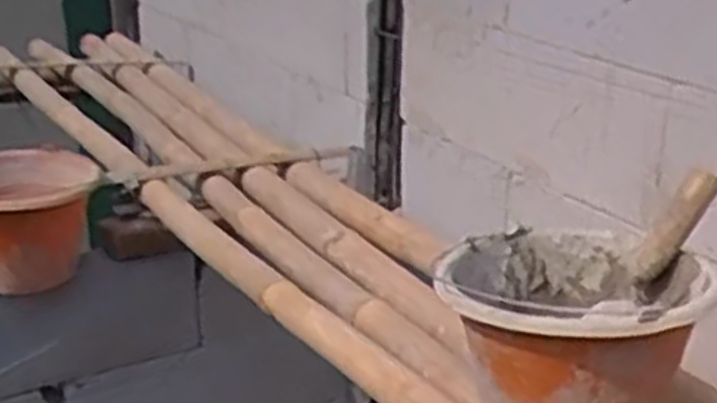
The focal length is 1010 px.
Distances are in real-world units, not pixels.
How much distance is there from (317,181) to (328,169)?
0.123 metres

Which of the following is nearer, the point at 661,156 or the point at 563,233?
the point at 563,233

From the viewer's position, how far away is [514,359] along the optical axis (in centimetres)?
89.2

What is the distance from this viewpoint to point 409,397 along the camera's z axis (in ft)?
3.481

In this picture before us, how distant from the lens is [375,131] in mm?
2073

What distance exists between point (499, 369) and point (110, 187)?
1141mm

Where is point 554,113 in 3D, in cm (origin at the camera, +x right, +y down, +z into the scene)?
(29.7, -13.3, 151.9)

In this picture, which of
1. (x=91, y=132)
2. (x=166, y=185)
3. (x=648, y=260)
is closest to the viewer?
(x=648, y=260)

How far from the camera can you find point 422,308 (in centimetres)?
134.2

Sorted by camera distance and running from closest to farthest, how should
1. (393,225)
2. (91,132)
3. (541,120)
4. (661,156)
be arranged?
(661,156), (541,120), (393,225), (91,132)

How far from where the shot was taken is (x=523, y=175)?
1.608 metres

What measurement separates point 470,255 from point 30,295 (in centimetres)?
104.6

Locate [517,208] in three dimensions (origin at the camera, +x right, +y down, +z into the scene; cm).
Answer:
(25.6, 1.1, 160.9)

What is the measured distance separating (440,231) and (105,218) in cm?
62.0

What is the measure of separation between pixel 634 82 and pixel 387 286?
0.441m

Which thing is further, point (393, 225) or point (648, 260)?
point (393, 225)

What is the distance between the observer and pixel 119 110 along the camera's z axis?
283.9cm

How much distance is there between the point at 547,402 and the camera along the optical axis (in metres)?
0.893

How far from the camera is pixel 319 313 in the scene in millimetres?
1325

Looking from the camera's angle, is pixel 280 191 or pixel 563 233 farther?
pixel 280 191

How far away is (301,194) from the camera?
6.096 ft

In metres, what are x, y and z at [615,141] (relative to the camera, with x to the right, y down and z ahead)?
(0.360, -0.084, 1.402)

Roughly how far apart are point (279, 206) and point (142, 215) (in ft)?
0.916
